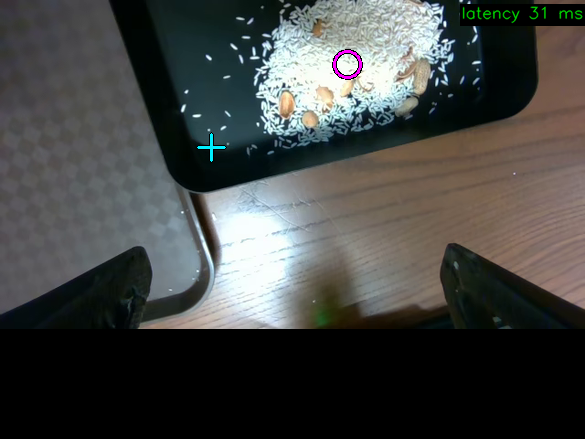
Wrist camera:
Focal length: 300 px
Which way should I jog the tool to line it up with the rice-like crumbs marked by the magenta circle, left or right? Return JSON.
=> {"result": "right"}
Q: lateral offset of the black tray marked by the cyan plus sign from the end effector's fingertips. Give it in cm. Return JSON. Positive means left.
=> {"left_cm": 6.7}
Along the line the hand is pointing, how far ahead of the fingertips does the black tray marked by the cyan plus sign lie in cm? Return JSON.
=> {"result_cm": 16.0}
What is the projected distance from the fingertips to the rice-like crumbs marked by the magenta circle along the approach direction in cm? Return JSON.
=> {"result_cm": 17.5}
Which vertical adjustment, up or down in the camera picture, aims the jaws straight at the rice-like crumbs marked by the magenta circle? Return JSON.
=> {"result": "up"}
